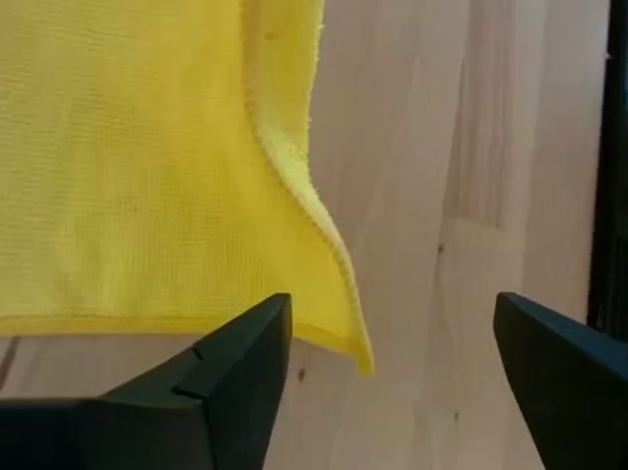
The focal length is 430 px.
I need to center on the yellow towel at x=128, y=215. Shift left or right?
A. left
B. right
A
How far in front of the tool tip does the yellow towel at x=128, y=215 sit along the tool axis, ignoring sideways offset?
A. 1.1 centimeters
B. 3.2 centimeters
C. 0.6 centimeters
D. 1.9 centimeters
B
